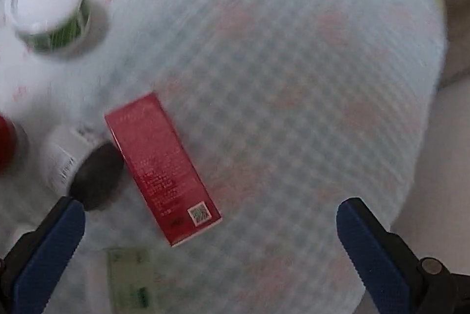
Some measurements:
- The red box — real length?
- Looks like 97 millimeters.
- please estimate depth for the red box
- The depth is 190 millimeters.
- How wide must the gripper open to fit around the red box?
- Something like 39 millimeters.
